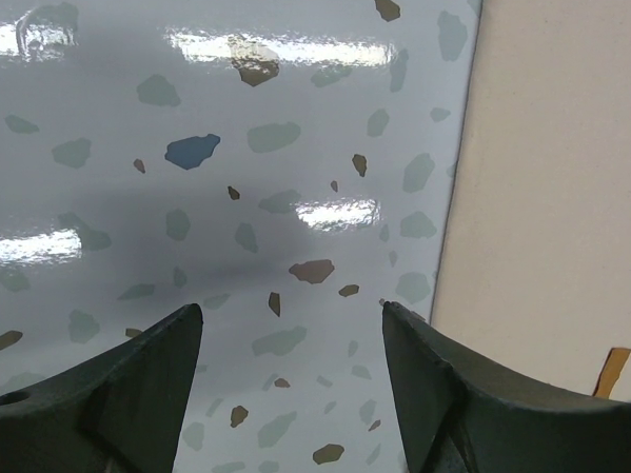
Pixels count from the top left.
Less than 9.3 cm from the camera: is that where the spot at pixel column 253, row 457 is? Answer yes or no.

No

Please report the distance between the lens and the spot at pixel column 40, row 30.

I'd estimate 12.0 cm.

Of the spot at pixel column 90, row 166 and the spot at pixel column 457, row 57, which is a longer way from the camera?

The spot at pixel column 457, row 57 is deeper.

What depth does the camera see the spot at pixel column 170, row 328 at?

Around 11.5 cm.

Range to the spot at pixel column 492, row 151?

Close to 19.3 cm.

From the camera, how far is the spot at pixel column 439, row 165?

Depth: 18.8 cm.

